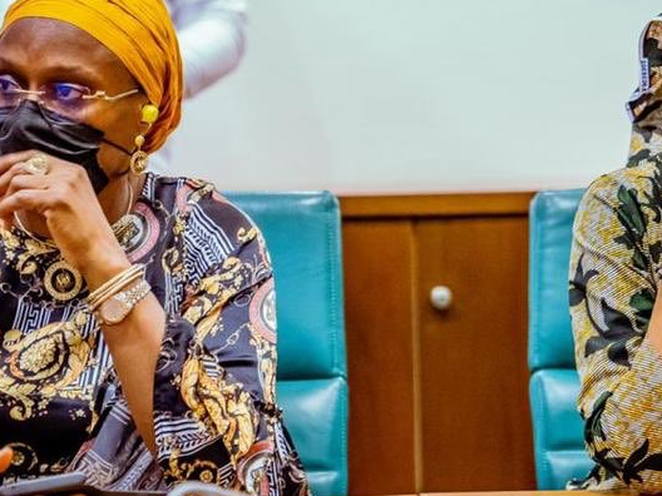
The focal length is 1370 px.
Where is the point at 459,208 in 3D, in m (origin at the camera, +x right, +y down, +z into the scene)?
(0.24, -0.07, 2.50)

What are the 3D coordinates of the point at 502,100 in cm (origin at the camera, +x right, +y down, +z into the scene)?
(39, -33, 310)

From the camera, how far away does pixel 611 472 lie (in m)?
1.77

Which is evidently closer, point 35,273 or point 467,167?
point 35,273

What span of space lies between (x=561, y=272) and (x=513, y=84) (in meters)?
1.04

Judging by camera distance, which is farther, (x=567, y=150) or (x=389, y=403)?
(x=567, y=150)

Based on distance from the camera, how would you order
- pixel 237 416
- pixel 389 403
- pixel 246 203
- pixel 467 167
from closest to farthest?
pixel 237 416 < pixel 246 203 < pixel 389 403 < pixel 467 167

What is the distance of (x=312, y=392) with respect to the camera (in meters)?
2.03

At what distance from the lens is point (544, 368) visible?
2111 millimetres

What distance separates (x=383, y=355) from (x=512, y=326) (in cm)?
25

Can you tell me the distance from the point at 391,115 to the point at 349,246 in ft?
2.23

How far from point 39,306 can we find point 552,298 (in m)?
0.81

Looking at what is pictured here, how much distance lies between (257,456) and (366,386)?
86 cm

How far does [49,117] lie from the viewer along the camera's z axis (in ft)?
5.77

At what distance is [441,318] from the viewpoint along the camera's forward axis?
8.20ft

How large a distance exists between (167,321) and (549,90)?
163 cm

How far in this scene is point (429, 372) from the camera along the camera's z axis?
8.20ft

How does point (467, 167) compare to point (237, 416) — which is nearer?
point (237, 416)

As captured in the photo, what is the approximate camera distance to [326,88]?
3.10 meters

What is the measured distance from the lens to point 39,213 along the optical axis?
1.73 meters

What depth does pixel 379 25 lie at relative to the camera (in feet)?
10.2

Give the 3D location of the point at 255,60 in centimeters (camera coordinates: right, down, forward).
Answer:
(-17, -42, 311)

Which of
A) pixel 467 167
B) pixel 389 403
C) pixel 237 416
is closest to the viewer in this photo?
pixel 237 416
